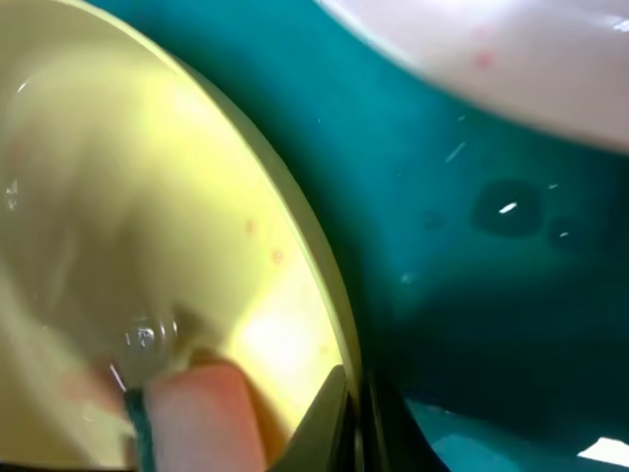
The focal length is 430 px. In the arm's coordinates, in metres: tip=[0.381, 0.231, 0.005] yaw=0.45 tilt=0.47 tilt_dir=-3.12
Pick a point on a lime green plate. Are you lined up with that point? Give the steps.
Lime green plate: pixel (98, 224)
Going straight down, the gripper lands at: (374, 369)
Offset right in the picture ≈ -0.103 m
Offset up in the picture ≈ 0.025 m
Picture right, in the arm's axes = (cos(yaw), sin(yaw)) = (cos(0.45), sin(0.45)) = (0.900, 0.435)
Picture up, in the arm's axes = (-sin(yaw), cos(yaw)) = (-0.435, 0.900)
Move = offset right × picture right + offset up × picture up = -0.103 × (0.900, 0.435) + 0.025 × (-0.435, 0.900) = (-0.104, -0.022) m
Target = tip + move = (0.381, 0.231) + (-0.104, -0.022) = (0.277, 0.209) m
Distance to move = √((-0.104)² + (-0.022)²) = 0.106 m
Lined up (within 0.02 m)? 0.106 ≥ 0.02, so no
